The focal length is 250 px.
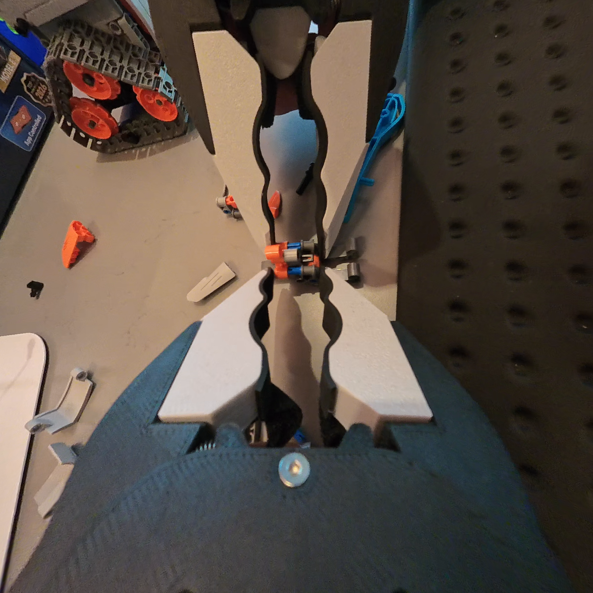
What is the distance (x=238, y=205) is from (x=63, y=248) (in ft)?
0.707

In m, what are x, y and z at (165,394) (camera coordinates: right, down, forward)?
(-0.036, 0.027, 0.068)

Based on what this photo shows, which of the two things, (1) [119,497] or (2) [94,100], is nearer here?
(1) [119,497]

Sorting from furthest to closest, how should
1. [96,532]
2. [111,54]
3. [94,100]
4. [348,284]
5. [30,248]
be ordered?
[30,248] > [94,100] > [111,54] > [348,284] > [96,532]

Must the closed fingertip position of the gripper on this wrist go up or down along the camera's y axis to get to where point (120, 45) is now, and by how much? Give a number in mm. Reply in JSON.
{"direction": "up", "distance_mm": 181}

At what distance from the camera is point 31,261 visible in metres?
0.257

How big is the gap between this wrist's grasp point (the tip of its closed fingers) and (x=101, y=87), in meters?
0.239

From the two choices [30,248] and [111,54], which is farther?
[30,248]

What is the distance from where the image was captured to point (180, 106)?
21.2cm

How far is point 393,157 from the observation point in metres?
0.172

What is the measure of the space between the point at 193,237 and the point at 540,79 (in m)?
0.239

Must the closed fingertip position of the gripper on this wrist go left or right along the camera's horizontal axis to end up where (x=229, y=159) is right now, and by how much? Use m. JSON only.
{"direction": "left", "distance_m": 0.032}

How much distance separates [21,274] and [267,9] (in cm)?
32.7

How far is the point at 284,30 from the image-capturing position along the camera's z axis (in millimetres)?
108

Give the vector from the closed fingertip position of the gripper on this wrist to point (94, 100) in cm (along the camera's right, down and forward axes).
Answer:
(-18.8, -16.6, 8.0)

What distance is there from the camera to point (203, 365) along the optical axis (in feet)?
0.248

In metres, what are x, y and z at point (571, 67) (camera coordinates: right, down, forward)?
(0.147, -0.122, 0.133)

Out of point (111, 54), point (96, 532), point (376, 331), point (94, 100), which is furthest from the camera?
point (94, 100)

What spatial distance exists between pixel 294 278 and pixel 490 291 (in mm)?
108

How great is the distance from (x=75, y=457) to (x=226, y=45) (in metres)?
0.259

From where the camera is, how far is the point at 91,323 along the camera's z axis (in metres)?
0.213

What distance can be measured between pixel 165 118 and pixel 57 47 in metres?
0.074

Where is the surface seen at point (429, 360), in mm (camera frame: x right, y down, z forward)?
(42, 20, 78)

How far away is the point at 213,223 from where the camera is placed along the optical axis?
0.203m

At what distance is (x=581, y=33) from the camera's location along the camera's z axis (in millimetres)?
136

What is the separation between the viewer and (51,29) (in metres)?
0.192

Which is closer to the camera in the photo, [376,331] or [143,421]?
[143,421]
